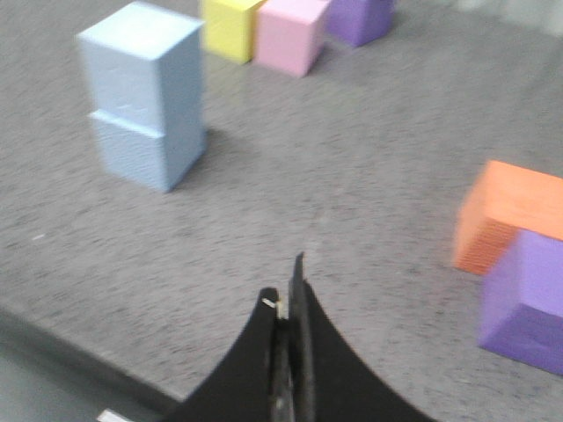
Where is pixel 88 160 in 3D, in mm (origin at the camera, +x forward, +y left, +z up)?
(375, 164, 35)

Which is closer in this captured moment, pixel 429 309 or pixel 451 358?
pixel 451 358

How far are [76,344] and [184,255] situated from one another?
0.289 feet

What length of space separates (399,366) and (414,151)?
0.704 feet

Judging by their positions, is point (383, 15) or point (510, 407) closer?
point (510, 407)

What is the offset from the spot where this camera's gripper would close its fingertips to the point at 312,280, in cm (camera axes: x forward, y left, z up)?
(19.8, -2.2, -2.6)

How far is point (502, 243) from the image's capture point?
0.301m

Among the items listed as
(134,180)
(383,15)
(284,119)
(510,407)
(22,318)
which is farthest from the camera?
(383,15)

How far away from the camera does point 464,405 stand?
264 mm

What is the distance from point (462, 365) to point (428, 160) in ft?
0.644

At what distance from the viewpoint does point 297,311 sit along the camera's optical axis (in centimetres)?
9.6

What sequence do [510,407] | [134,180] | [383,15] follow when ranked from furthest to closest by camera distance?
1. [383,15]
2. [134,180]
3. [510,407]

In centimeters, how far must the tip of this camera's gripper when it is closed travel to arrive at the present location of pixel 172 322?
18.9

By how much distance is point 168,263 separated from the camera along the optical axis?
313 mm

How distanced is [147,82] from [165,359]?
179mm

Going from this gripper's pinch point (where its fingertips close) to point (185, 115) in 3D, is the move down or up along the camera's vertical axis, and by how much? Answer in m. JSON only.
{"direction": "up", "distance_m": 0.099}

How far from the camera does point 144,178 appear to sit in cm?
35.8

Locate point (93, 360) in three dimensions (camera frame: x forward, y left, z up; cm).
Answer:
(27.9, 11.8, -10.2)

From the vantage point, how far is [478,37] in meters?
0.582

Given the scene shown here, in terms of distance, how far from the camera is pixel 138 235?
1.075ft

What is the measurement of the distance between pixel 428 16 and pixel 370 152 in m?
0.315

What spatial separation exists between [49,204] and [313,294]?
11.74 inches

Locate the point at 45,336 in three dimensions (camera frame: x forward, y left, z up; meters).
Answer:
(0.289, 0.154, -0.090)

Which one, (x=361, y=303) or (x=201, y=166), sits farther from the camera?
(x=201, y=166)

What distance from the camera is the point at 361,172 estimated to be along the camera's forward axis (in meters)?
0.393

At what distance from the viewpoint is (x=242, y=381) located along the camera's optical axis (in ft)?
0.237

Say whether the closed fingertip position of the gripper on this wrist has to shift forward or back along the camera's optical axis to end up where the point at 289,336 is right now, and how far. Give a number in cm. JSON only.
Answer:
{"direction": "back", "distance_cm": 2.0}
